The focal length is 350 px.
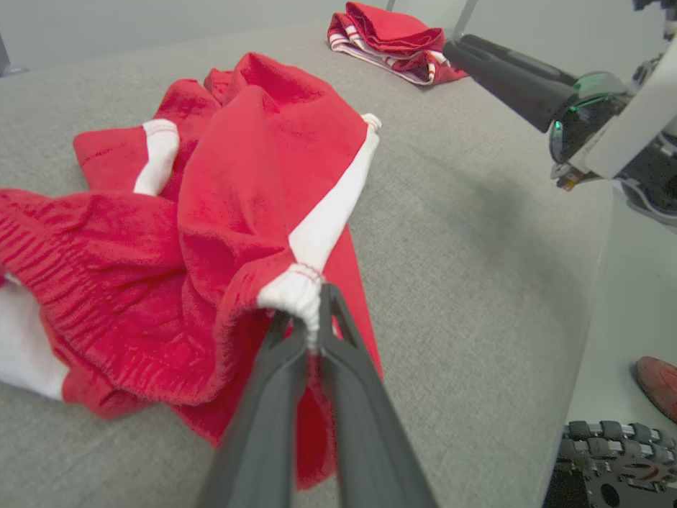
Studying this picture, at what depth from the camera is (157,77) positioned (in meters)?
0.302

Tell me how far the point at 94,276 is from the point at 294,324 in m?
0.085

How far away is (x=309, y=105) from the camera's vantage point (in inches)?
9.37

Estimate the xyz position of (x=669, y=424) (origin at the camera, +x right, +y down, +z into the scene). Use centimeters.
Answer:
(64.3, 33.1, 67.2)

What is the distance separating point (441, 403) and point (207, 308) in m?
0.134

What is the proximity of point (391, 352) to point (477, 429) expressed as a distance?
6.0cm

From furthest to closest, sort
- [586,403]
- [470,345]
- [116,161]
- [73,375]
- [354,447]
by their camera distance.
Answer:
[586,403], [470,345], [116,161], [73,375], [354,447]

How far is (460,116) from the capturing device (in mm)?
407

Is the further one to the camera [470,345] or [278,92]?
[278,92]

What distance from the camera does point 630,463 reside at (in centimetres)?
39.8

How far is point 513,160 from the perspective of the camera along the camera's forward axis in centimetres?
37.9

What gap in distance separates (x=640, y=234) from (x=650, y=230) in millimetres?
66

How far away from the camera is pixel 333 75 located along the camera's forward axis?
0.387 meters

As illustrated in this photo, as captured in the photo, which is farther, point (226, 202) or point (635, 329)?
point (635, 329)

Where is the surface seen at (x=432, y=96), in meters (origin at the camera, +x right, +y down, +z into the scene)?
(0.109, -0.184, 0.423)

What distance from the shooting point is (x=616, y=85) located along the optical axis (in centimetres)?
20.5

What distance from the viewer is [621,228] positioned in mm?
1097

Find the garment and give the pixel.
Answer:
[219,188]
